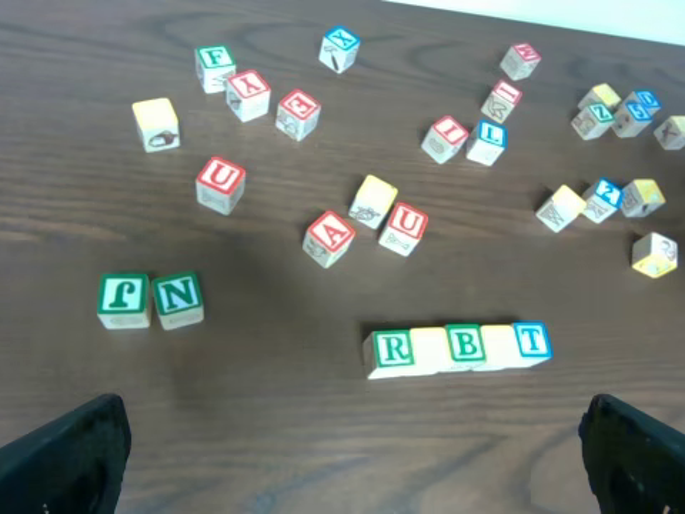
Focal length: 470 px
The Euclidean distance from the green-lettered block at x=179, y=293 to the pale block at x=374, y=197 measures 17.8 centimeters.
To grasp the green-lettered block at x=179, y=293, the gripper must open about 3.1 centimeters.
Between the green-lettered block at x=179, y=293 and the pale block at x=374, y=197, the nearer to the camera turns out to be the green-lettered block.
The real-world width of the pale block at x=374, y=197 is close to 3.0 centimeters.
